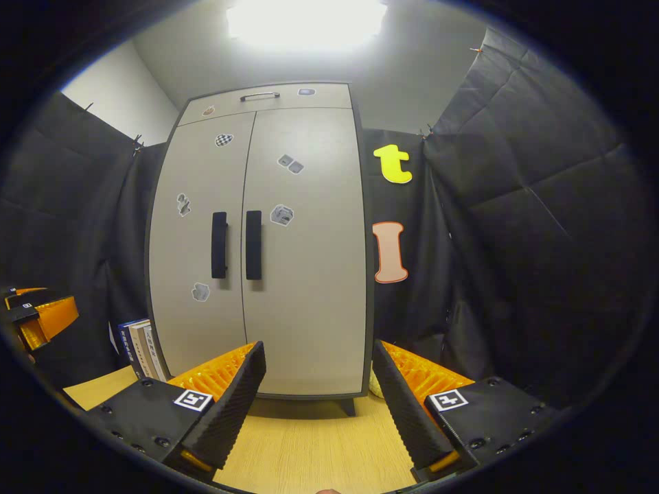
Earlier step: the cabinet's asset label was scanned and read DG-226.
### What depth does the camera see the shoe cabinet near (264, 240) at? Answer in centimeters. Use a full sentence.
The camera sees the shoe cabinet near (264, 240) at a depth of 42.4cm.

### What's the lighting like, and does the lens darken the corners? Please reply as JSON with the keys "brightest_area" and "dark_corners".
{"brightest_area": "overhead light at the top", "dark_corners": true}

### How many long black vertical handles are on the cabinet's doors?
There are two long black vertical handles.

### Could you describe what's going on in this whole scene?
A pale two-door cabinet with a drawer at the top stands on a light wood-look surface, with dark sheeting hung on both sides. Black and orange gripper fingers reach in from the bottom, a few books stand at the left, and a yellow letter t and a pinkish letter I are on the dark backdrop to the right.

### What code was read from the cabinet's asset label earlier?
The asset label read DG-226.

